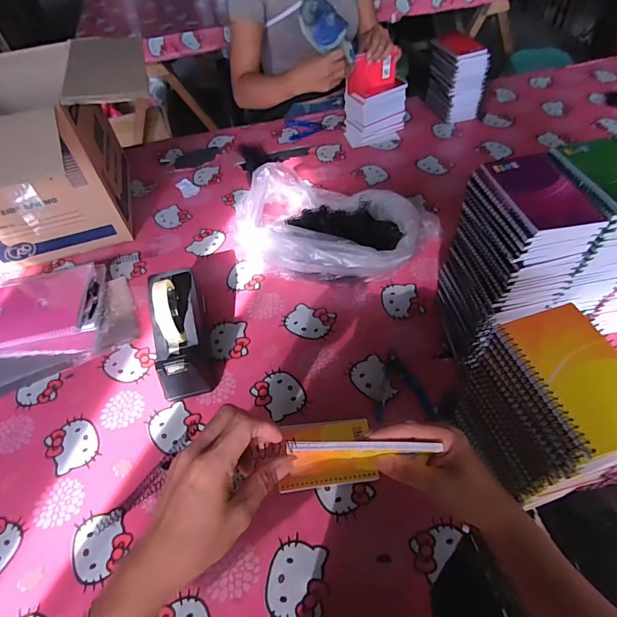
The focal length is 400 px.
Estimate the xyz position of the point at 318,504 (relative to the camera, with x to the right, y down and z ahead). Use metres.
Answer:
(0.013, 0.262, 0.540)

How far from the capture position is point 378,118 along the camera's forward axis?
106.6 cm

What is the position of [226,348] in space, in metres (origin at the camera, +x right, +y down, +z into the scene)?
(-0.144, 0.070, 0.708)

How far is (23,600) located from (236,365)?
0.396 m

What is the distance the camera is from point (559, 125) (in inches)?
43.49

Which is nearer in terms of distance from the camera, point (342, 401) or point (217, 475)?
point (217, 475)

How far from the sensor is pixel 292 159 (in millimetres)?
1065

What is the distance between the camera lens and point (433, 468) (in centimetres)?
35.0

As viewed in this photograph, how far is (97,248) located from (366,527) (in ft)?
2.597

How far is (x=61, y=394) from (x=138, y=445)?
18.4cm

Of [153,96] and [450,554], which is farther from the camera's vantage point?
[153,96]

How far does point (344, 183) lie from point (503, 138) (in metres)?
0.462

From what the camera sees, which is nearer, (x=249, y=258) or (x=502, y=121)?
(x=249, y=258)

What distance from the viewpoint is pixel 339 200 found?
2.943 feet

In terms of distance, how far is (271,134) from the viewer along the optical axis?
1161 mm

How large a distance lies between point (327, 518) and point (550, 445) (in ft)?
0.982

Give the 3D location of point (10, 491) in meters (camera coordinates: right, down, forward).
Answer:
(-0.429, 0.263, 0.582)

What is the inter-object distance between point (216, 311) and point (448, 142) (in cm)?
77.8

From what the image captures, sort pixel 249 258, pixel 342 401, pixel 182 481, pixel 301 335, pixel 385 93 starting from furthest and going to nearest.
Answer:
pixel 385 93
pixel 249 258
pixel 301 335
pixel 342 401
pixel 182 481

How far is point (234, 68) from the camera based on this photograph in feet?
3.463

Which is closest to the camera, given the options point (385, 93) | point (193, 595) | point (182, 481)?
point (182, 481)

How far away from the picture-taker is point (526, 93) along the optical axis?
1.210m

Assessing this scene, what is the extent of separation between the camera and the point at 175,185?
1033 mm
